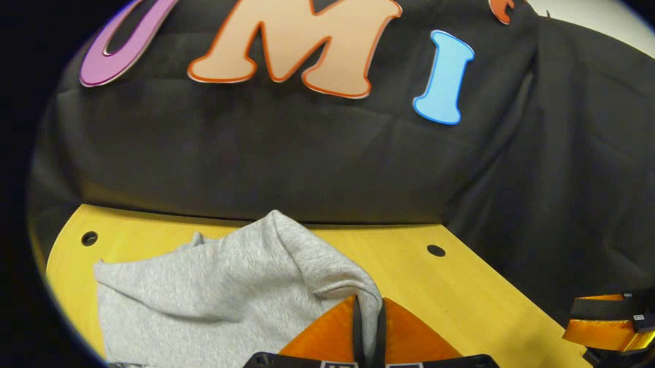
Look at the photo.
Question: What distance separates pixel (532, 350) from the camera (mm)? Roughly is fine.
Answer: About 195mm.

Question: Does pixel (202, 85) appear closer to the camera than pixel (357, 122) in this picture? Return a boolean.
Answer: True

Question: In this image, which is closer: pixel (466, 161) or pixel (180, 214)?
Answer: Pixel (180, 214).

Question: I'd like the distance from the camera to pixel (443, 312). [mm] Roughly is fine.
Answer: About 329mm.

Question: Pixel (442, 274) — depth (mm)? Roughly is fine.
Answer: About 438mm.

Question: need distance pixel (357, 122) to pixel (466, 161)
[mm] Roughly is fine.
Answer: About 357mm.

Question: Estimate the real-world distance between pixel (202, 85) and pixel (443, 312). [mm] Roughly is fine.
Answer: About 642mm.

